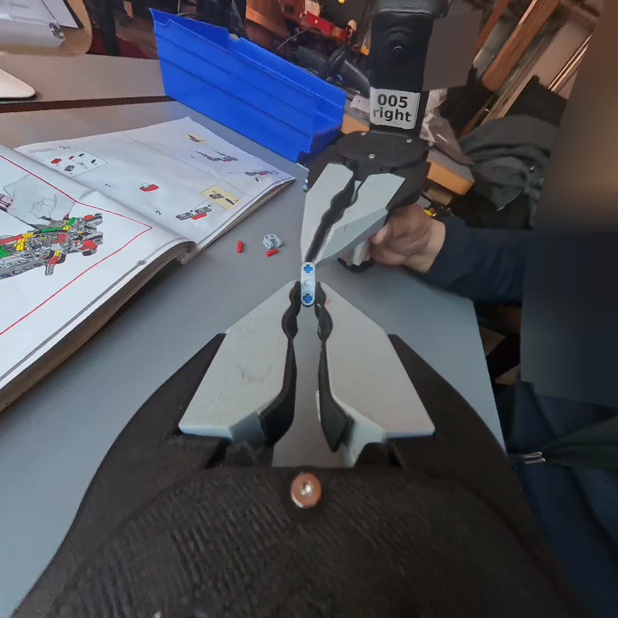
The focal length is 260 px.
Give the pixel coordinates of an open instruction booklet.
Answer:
(117, 200)

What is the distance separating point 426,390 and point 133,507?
73 millimetres

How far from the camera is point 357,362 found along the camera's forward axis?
8.3 cm

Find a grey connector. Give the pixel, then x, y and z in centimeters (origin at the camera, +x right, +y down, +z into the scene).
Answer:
[271,240], at (-4.1, -7.5, 28.2)

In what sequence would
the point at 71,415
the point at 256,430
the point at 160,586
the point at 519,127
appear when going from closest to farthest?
1. the point at 160,586
2. the point at 256,430
3. the point at 71,415
4. the point at 519,127

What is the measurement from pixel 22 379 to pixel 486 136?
4.484 feet

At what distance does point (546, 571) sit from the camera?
4.3cm

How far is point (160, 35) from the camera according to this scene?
1.317ft

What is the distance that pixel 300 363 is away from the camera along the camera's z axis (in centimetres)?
20.2

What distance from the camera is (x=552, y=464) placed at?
0.721ft

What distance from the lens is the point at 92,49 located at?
1.60m

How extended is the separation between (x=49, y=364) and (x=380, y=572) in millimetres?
180

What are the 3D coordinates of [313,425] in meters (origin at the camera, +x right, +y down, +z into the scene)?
(0.003, 0.078, 0.174)

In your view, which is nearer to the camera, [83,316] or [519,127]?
[83,316]

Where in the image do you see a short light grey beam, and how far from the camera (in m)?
(308,282), 0.138 m

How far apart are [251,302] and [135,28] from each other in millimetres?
3361

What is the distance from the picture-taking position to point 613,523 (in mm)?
178

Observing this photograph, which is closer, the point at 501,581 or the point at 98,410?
the point at 501,581

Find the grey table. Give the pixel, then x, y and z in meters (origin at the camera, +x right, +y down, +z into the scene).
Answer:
[167, 317], at (-0.102, 0.006, 0.187)

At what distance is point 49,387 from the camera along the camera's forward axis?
13.8 cm

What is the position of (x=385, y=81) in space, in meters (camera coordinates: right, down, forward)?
(0.057, -0.169, 0.193)
